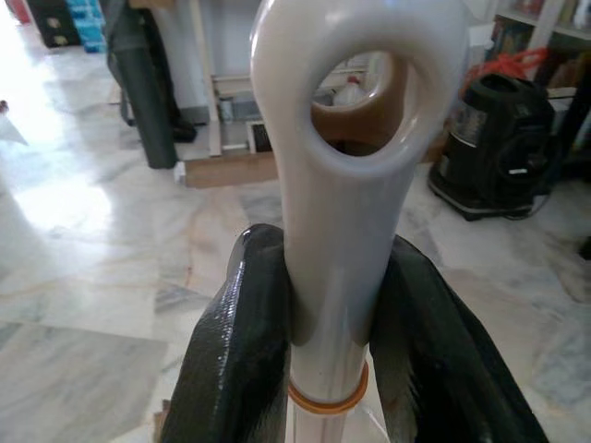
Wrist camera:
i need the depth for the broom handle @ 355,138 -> Maybe 6.8 cm.
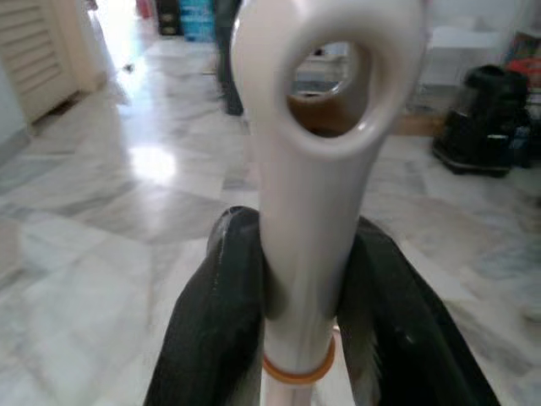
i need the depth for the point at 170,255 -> Maybe 104.9 cm.
